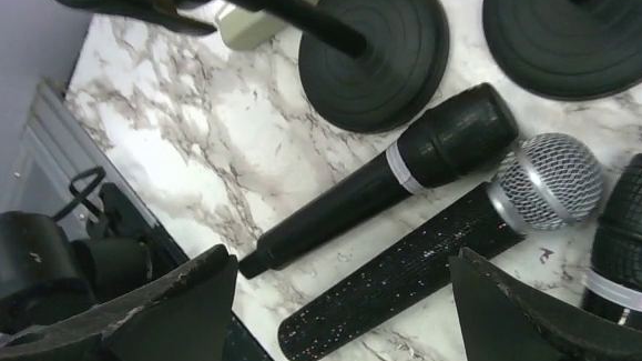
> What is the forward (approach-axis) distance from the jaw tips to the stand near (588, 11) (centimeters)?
13.9
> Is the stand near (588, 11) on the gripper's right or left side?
right
